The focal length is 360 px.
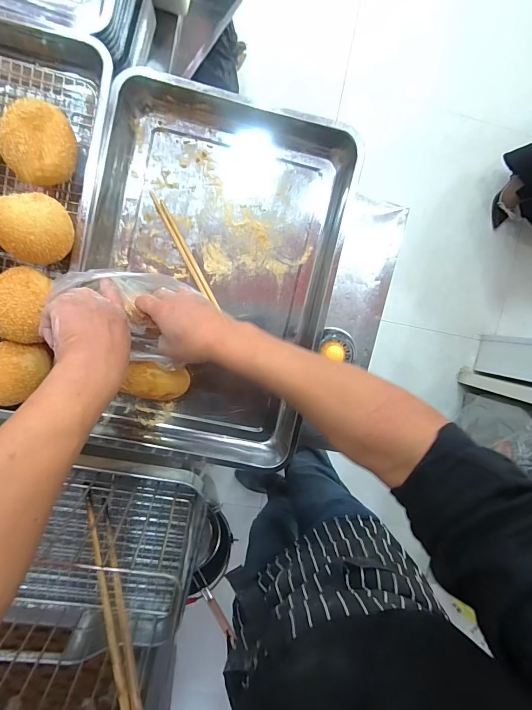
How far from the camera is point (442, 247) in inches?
54.60

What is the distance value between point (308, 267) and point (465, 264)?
113.7cm

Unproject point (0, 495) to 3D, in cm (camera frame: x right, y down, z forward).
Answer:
(-17.4, 9.2, 23.7)

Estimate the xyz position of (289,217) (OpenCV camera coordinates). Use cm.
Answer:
(3.4, -20.0, 52.5)

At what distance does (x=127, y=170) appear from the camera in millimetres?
501

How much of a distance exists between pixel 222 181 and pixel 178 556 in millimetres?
554

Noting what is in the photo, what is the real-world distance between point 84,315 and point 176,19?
0.66m

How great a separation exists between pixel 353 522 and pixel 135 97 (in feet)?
2.47

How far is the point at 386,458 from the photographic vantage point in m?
0.33

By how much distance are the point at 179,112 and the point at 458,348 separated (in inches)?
52.21

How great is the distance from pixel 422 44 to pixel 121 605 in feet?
6.08

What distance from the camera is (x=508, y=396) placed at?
1284 millimetres

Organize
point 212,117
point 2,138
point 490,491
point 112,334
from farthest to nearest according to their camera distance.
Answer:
point 212,117
point 2,138
point 112,334
point 490,491

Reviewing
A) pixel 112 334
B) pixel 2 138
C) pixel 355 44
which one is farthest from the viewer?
pixel 355 44

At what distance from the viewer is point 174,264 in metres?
0.52

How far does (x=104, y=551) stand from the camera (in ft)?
1.63

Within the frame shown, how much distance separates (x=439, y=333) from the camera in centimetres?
141.5

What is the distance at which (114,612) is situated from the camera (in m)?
0.44

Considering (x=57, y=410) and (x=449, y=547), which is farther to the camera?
(x=57, y=410)

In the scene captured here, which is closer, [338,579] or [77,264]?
[77,264]

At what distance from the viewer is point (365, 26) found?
4.476 feet

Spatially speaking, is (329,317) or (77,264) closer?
(77,264)

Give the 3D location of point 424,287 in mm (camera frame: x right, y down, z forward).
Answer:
(619, -264, 1414)
